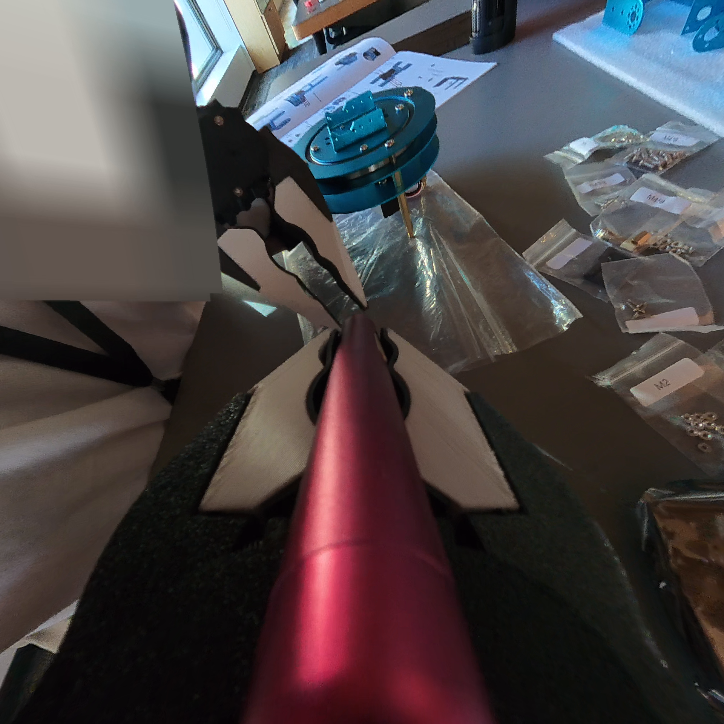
Taking depth into account, what's the distance between pixel (485, 6) and the red screwdriver at (364, 509)? Answer in mm.

577

Quick check: how far is pixel (361, 106) from pixel (428, 259)? Answer in mm.

132

What depth does the camera see the red screwdriver at (364, 509) at? Answer in mm.

46

distance camera pixel (485, 6)
Answer in mm.

369

Given 100mm, is pixel (428, 259) nearer the camera than that? Write 1 for yes and 0 for no.

0

what is distance of pixel (270, 285) to the camera
Answer in mm.

207

